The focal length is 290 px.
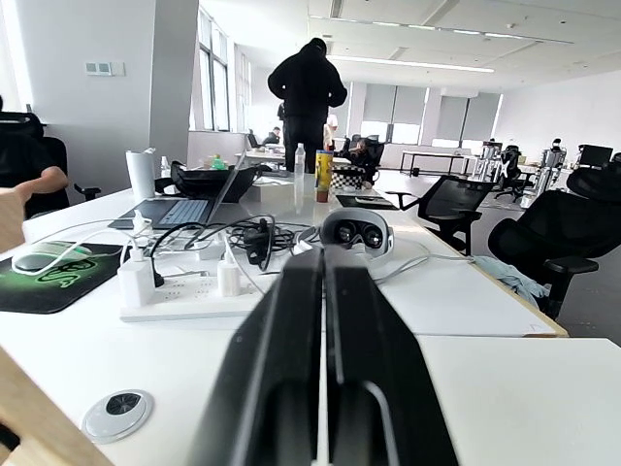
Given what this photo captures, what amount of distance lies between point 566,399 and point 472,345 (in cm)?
11.0

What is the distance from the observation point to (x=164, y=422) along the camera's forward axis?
275 millimetres

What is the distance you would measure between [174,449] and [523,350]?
43.0 centimetres

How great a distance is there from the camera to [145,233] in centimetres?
74.2

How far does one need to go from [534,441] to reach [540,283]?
1.211m

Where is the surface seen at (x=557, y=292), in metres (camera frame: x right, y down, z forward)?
(0.868, 0.169, 1.062)

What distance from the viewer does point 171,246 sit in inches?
26.72

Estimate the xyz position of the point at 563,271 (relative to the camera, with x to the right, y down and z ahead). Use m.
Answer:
(0.835, 0.087, 0.998)

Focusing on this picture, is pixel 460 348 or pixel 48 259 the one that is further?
pixel 48 259

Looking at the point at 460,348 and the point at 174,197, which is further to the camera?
the point at 174,197

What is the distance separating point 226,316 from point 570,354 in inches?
18.87

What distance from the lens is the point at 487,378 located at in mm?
350

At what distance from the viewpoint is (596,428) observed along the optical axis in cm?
28.9

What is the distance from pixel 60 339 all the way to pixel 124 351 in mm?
91

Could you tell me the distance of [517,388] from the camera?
0.337 meters

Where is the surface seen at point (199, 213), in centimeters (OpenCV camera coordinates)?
(-37.9, -10.6, 95.1)

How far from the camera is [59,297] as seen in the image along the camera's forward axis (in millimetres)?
462

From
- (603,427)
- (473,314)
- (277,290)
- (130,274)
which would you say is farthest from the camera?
(473,314)

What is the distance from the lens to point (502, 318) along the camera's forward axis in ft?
1.570

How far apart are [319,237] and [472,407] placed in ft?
1.543

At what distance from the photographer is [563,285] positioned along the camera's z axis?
1.044 meters

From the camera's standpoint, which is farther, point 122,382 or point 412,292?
point 412,292

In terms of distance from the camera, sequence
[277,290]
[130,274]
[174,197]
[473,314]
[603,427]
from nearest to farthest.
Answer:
1. [277,290]
2. [603,427]
3. [130,274]
4. [473,314]
5. [174,197]
